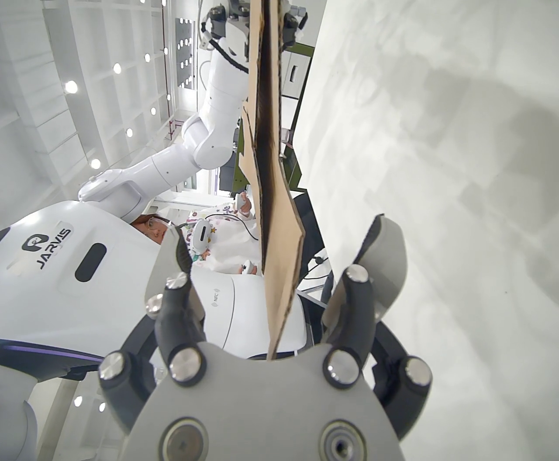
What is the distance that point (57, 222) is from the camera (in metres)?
0.315

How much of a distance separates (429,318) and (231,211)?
0.916 metres

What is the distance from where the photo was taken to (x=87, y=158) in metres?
4.454

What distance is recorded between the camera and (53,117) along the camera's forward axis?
351.8 cm

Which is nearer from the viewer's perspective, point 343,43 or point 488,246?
point 488,246

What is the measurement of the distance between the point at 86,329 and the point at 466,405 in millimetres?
440

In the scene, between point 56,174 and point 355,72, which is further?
point 56,174

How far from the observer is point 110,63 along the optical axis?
4.344 metres

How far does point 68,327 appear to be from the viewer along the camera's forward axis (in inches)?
10.46

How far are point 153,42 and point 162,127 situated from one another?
2.277 m

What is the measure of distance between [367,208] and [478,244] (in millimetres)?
150

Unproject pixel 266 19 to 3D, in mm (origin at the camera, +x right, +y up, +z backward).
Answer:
(-3, 100, -97)

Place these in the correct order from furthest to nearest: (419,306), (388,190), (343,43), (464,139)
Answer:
(343,43)
(388,190)
(419,306)
(464,139)

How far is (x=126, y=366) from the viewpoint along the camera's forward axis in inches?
2.53

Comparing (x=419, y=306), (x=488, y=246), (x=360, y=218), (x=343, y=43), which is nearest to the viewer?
(x=488, y=246)

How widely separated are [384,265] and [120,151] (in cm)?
674.4

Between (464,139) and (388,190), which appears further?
(388,190)

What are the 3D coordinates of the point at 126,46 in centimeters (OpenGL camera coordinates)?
(-352.6, 423.4, -465.8)

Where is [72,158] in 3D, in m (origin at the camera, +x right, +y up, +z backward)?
(-4.113, 1.277, -4.025)

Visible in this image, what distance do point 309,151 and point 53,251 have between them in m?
0.547

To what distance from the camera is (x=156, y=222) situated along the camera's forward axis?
0.905m

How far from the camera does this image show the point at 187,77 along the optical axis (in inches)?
239.40

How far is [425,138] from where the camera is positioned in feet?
0.650
